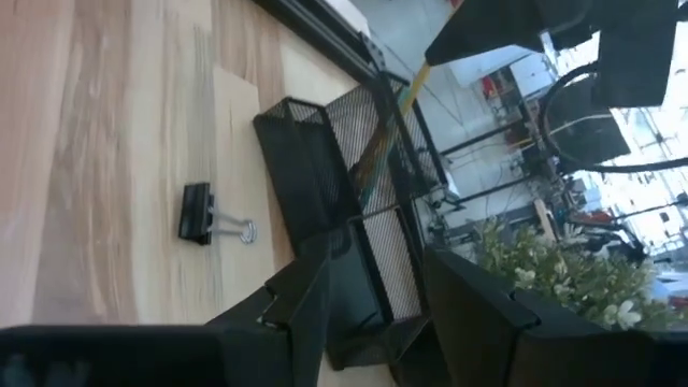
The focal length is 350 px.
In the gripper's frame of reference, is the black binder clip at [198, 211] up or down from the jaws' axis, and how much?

down: 23mm

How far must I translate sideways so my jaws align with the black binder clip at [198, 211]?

left: 95mm

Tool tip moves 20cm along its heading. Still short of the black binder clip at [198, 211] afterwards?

no

